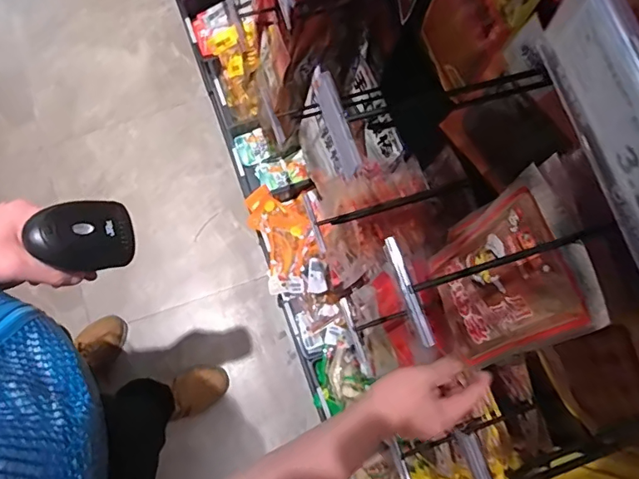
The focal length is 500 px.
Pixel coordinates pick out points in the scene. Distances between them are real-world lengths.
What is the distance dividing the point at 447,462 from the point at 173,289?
0.919m

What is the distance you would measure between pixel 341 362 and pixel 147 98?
1.033 metres

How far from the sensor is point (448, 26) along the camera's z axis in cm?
78.4

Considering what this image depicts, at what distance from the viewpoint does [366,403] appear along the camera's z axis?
50.3 centimetres

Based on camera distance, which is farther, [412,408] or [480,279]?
[480,279]

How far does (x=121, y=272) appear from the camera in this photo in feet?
4.725

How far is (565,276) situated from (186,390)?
3.423ft

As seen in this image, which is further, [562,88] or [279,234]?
[279,234]

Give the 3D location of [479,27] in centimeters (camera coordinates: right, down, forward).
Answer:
(22.2, -29.7, 71.8)

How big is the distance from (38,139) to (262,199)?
80.0 centimetres

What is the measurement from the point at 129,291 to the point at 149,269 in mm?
87

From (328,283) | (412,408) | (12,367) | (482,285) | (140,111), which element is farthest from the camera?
(140,111)

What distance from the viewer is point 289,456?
45.4 centimetres

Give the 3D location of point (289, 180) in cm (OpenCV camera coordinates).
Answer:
(-8.0, -15.7, 132.1)

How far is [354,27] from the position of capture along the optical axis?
1060mm

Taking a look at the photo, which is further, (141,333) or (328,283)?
(141,333)

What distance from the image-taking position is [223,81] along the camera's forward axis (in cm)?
139.0

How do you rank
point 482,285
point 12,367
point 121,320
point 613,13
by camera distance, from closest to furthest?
point 613,13
point 12,367
point 482,285
point 121,320

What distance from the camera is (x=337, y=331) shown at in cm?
119.8

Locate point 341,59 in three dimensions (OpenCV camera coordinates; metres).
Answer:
(0.048, -0.407, 1.139)

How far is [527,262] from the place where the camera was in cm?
57.8

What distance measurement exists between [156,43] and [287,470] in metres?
1.547

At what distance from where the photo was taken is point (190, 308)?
141.3 cm
